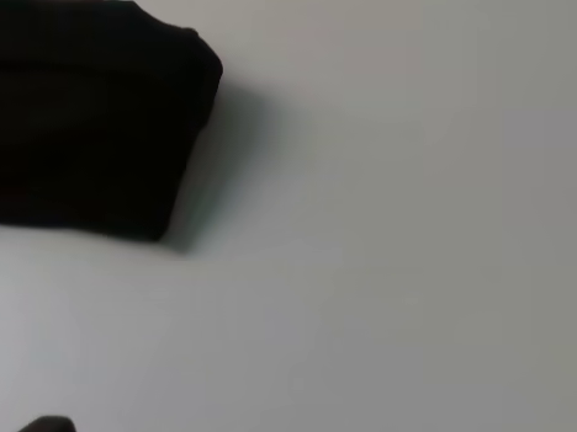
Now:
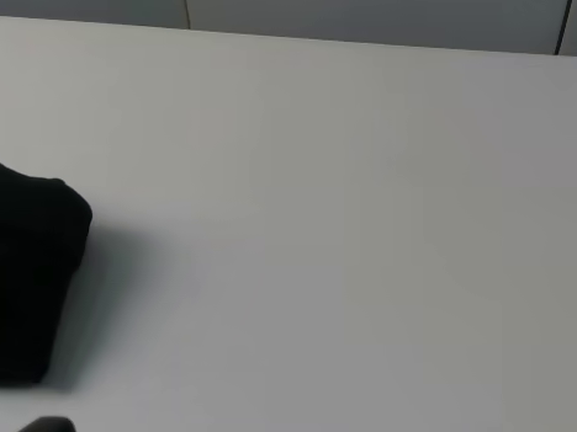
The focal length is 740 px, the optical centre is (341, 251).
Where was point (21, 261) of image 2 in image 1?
[149, 115]
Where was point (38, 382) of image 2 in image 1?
[157, 240]
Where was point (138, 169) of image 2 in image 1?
[271, 21]
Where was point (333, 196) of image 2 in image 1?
[474, 78]
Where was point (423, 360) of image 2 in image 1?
[544, 278]
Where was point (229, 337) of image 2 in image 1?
[345, 222]
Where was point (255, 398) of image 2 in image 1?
[364, 290]
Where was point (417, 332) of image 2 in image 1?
[542, 247]
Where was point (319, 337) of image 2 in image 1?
[437, 237]
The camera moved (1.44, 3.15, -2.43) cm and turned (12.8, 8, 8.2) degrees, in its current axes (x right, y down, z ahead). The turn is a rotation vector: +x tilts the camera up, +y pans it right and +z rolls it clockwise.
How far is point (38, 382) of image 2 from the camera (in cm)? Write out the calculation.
Match in image 1: (157, 240)
Lens distortion: small
Corrected for the turn = (157, 240) rotated by (-12.8, -8, -8.2) degrees = (49, 447)
Parallax in y = 447 − 382 = 65 px
Pixels from centre = 447 − 251 = 196 px
Depth = (focal length × move down − pixels from centre × move ahead) ÷ parallax = (740 × 3.15 − 196 × (-2.43)) ÷ 65 = (2331 − (-476.28)) ÷ 65 = 2807.28 ÷ 65 = 43.2 cm
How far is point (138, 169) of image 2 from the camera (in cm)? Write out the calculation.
Match in image 1: (271, 21)
Lens distortion: small
Corrected for the turn = (271, 21) rotated by (-12.8, -8, -8.2) degrees = (149, 209)
Parallax in y = 209 − 169 = 40 px
Pixels from centre = 209 − 251 = -42 px
Depth = (focal length × move down − pixels from centre × move ahead) ÷ parallax = (740 × 3.15 − (-42) × (-2.43)) ÷ 40 = (2331 − 102.06) ÷ 40 = 2228.94 ÷ 40 = 55.7 cm
